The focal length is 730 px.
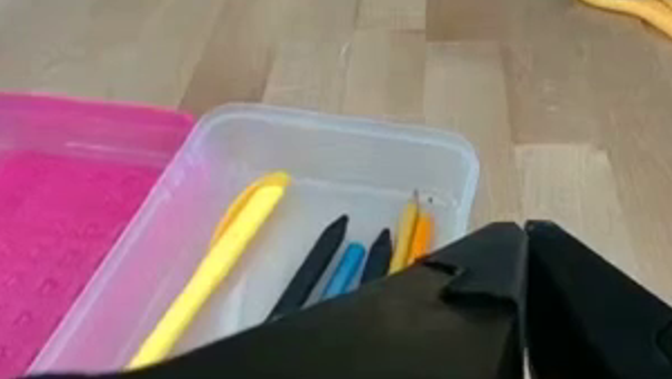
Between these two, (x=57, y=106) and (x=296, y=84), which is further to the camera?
(x=296, y=84)

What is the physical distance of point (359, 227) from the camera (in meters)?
0.34

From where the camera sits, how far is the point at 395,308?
0.07 meters

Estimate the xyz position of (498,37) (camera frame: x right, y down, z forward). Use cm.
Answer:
(10.4, -9.7, 44.8)

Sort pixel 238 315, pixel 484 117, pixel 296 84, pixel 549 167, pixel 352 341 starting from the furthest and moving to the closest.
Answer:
pixel 296 84, pixel 484 117, pixel 549 167, pixel 238 315, pixel 352 341

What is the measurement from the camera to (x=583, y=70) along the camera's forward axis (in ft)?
1.35

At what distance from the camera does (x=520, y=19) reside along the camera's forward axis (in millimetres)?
460

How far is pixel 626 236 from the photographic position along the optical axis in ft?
1.05

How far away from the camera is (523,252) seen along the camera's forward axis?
9.2 centimetres

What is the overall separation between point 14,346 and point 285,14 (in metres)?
0.27

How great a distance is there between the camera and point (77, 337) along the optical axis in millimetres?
279

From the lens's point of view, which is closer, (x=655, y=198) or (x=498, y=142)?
(x=655, y=198)

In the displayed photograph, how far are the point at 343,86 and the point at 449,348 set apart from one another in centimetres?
37.1

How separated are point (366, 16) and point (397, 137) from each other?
173mm

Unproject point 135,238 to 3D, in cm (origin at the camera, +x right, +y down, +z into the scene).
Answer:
(-8.0, 1.9, 30.8)

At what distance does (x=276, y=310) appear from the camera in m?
0.31

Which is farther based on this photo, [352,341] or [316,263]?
[316,263]

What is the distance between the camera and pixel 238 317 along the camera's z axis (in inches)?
12.41

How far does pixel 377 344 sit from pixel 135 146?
0.35 metres

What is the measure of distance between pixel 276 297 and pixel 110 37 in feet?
0.85

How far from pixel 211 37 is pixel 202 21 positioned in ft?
0.08

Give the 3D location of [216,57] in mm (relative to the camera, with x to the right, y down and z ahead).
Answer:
(-74, -84, 465)

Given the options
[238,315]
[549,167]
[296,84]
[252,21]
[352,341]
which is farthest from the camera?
[252,21]
